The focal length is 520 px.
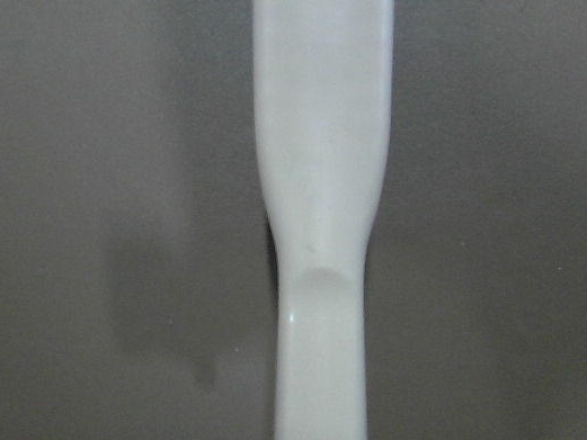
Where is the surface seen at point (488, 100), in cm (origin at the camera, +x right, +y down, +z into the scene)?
(7.4, -4.5, 19.8)

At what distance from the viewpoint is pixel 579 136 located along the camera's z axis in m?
0.20

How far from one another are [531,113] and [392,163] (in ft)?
0.18

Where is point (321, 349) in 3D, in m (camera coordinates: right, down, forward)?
(0.008, 0.037, 0.151)

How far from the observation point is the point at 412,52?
19.8 centimetres

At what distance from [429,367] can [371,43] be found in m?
0.12

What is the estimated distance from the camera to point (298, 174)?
15.8 centimetres

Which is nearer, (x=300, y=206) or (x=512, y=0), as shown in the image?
(x=300, y=206)

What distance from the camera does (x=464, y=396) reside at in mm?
206

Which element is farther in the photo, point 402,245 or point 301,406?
point 402,245

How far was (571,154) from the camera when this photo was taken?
0.20 m

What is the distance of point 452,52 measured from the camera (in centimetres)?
19.8

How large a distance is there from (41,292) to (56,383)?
0.124ft

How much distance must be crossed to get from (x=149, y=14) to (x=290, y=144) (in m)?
0.09

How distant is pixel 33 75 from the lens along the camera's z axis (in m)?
0.20

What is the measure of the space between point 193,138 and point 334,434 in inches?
4.71

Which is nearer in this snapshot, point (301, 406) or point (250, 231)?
point (301, 406)

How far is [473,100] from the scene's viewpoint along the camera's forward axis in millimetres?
198

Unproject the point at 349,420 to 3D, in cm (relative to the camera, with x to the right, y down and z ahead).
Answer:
(1.6, 5.6, 14.7)

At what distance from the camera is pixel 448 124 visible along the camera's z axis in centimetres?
19.9

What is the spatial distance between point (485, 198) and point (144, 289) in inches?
5.43
